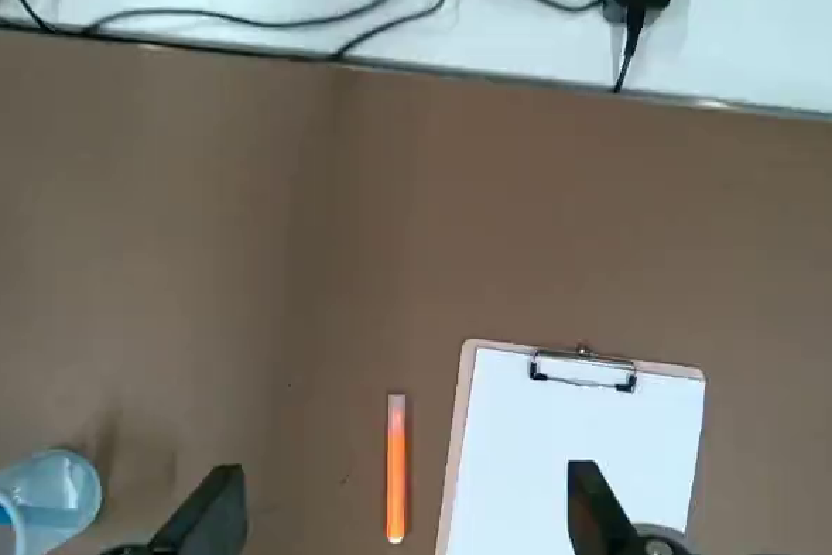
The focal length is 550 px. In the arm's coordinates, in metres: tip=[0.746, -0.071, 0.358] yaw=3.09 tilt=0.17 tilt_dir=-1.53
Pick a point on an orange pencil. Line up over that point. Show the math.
Orange pencil: at (397, 469)
Spot straight below the gripper: (440, 353)
Error right in the picture ≈ -0.040 m
Error up in the picture ≈ -0.105 m
Picture right, in the arm's axes = (cos(yaw), sin(yaw)) = (cos(3.09), sin(3.09)) = (-0.999, 0.052)
Picture up, in the arm's axes = (-sin(yaw), cos(yaw)) = (-0.052, -0.999)
Move = error right × picture right + error up × picture up = -0.040 × (-0.999, 0.052) + (-0.105) × (-0.052, -0.999) = (0.045, 0.103) m
Target = tip + move = (0.746, -0.071) + (0.045, 0.103) = (0.791, 0.032) m
Length of the move = √(0.045² + 0.103²) = 0.112 m
Lined up before moving (within 0.02 m)? 0.112 ≥ 0.02, so no
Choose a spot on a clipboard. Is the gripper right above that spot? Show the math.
Clipboard: at (526, 398)
Spot straight below the gripper: (440, 353)
Error right in the picture ≈ 0.078 m
Error up in the picture ≈ -0.042 m
Picture right, in the arm's axes = (cos(yaw), sin(yaw)) = (cos(3.09), sin(3.09)) = (-0.999, 0.052)
Picture up, in the arm's axes = (-sin(yaw), cos(yaw)) = (-0.052, -0.999)
Move = error right × picture right + error up × picture up = 0.078 × (-0.999, 0.052) + (-0.042) × (-0.052, -0.999) = (-0.076, 0.046) m
Target = tip + move = (0.746, -0.071) + (-0.076, 0.046) = (0.670, -0.025) m
Length of the move = √((-0.076)² + 0.046²) = 0.089 m
Lined up (within 0.02 m)? 0.089 ≥ 0.02, so no
